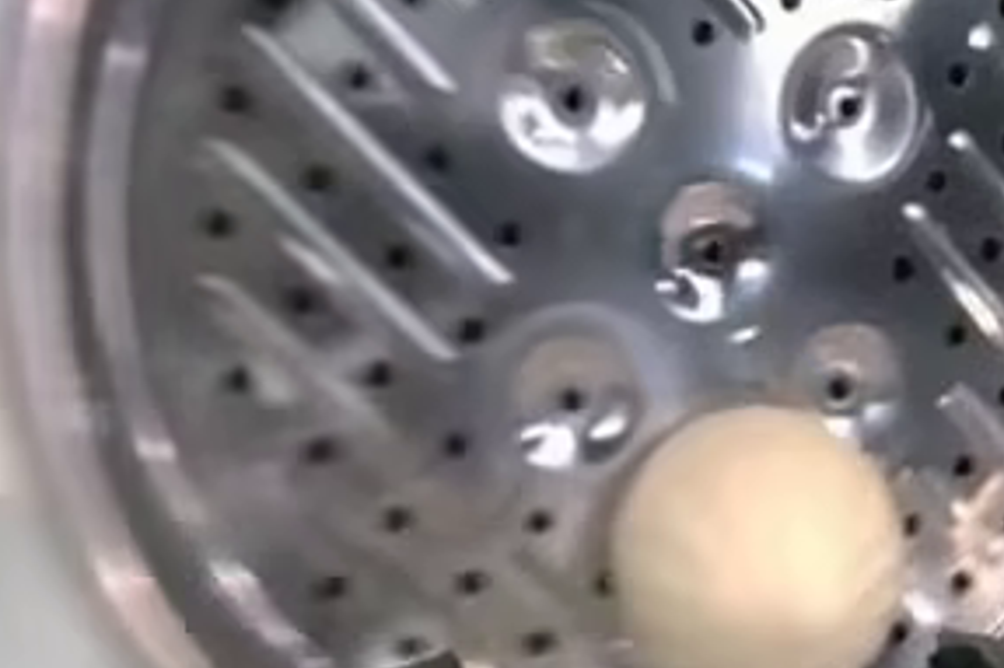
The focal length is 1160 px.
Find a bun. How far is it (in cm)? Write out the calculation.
Location: (757, 557)
Endpoints: (610, 561), (904, 561)
Span in the image = 904 - 610 = 294 px
Actual span: about 7.2 cm
Depth = focal length * actual span / span in the image = 1160 * 7.2 / 294 = 28.4 cm
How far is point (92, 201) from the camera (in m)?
0.208
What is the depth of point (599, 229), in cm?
28.4
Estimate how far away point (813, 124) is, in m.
0.295
